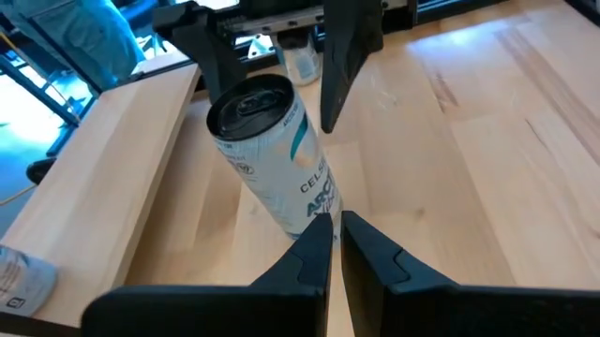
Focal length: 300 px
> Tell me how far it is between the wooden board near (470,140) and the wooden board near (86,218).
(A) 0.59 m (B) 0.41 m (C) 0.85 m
(B)
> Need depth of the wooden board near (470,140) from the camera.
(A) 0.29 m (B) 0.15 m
(A)
